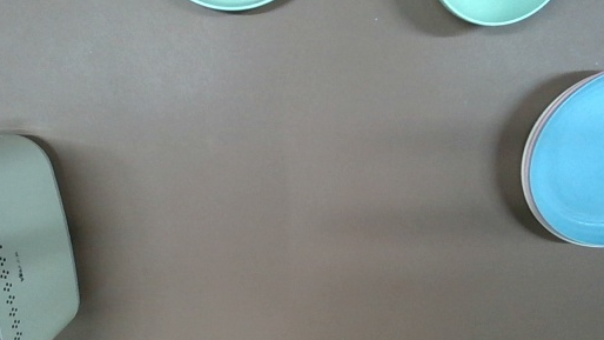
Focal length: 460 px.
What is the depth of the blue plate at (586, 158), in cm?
50.5
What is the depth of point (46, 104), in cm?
53.4
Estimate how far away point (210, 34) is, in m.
0.505
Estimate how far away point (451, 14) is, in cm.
48.7
